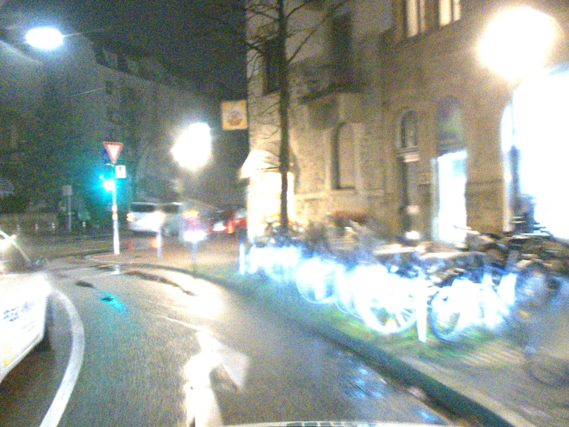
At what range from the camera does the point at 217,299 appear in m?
10.1

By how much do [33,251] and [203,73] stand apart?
9.17 metres

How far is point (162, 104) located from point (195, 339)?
2673 inches

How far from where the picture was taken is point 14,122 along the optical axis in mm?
49031

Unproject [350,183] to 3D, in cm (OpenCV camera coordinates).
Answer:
(200, -87, 1737)

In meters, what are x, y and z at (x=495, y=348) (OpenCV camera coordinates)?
(2.16, 1.32, 5.83)

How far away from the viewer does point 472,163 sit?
42.3 ft

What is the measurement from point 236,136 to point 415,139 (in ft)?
28.3

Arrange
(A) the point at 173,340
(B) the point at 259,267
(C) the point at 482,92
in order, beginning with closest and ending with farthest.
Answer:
(A) the point at 173,340 < (B) the point at 259,267 < (C) the point at 482,92

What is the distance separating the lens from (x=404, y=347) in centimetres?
629

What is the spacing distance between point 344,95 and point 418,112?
254 centimetres

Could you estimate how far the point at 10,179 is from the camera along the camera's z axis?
48.4m

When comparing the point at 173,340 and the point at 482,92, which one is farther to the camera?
the point at 482,92

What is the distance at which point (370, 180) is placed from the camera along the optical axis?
53.6 feet

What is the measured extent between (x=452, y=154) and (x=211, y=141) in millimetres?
46074

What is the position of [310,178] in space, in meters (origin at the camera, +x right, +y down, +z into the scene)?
(0.88, -1.10, 18.82)

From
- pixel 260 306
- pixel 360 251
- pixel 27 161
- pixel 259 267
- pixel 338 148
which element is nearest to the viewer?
pixel 360 251

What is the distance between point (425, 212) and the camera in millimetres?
14266

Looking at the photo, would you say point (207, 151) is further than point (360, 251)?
Yes

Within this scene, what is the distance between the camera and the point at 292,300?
9.09 meters

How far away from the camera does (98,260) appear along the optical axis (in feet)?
62.0

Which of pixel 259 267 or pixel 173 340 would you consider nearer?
pixel 173 340

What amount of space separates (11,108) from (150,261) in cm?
3829
